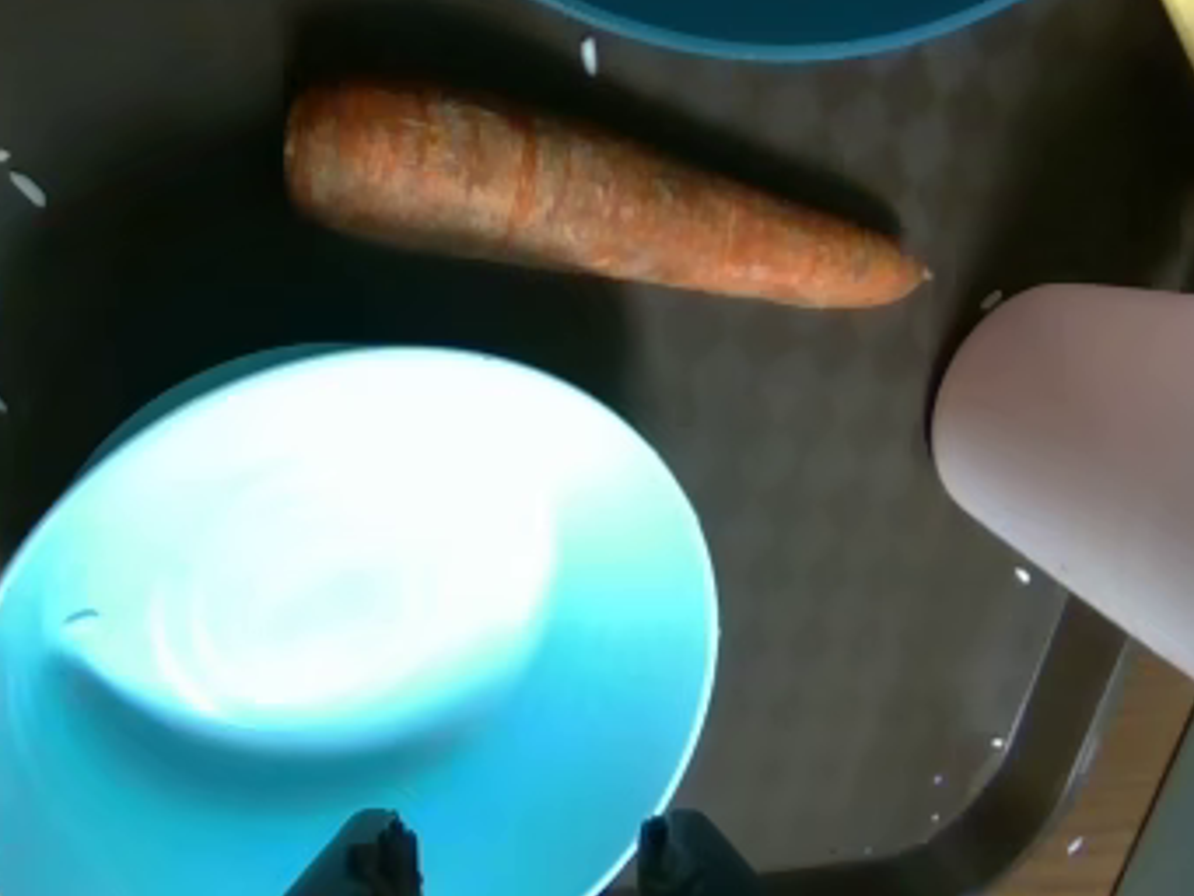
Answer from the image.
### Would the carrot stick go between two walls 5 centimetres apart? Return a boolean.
True

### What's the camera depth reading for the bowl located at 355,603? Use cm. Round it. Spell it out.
Twenty-two centimetres.

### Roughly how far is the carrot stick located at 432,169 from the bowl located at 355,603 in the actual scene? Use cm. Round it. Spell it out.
Nine centimetres.

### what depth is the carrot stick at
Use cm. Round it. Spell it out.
Seventeen centimetres.

